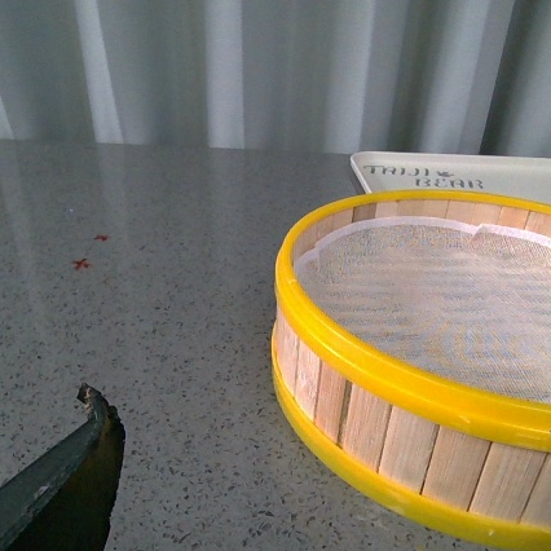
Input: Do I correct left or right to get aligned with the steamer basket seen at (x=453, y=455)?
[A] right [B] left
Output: A
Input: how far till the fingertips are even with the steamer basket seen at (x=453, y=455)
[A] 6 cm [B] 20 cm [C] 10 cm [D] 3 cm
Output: A
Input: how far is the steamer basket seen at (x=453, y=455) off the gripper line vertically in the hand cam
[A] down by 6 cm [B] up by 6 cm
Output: A
